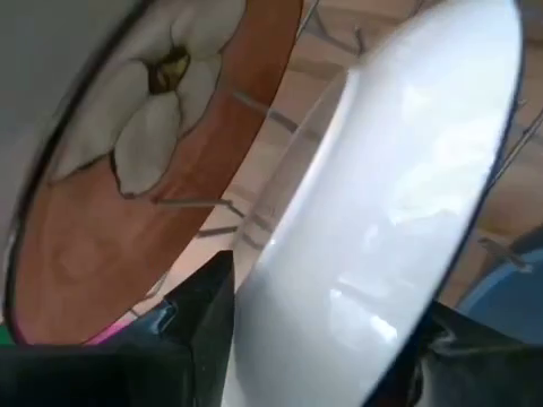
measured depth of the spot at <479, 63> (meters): 0.070
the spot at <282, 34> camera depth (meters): 0.223
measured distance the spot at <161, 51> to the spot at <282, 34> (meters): 0.111
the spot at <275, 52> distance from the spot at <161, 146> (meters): 0.104
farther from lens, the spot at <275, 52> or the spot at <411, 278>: spot at <275, 52>
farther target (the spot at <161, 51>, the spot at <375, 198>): spot at <161, 51>
